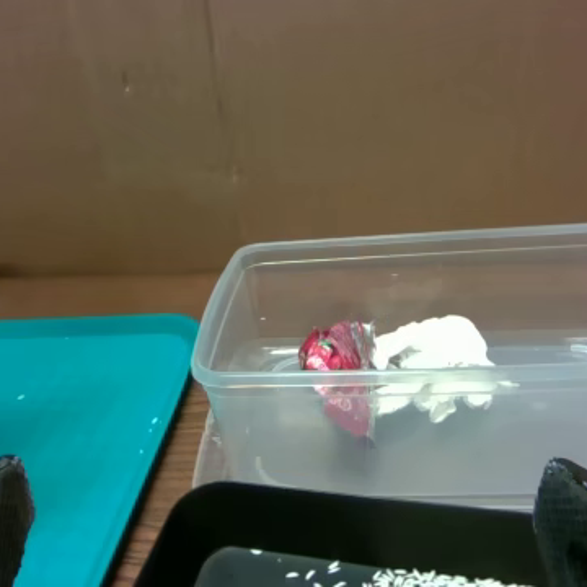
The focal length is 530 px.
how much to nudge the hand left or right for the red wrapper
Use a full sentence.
In the left-right direction, the red wrapper is displaced from the claw by 41 mm right.
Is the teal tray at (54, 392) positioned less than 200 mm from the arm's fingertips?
nope
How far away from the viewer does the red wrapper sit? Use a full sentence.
The distance from the camera to the red wrapper is 395 mm.
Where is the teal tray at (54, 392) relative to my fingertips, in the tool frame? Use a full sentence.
Using the gripper's own axes, the move from the fingertips to the teal tray at (54, 392) is 193 mm left, 191 mm down and 296 mm forward.
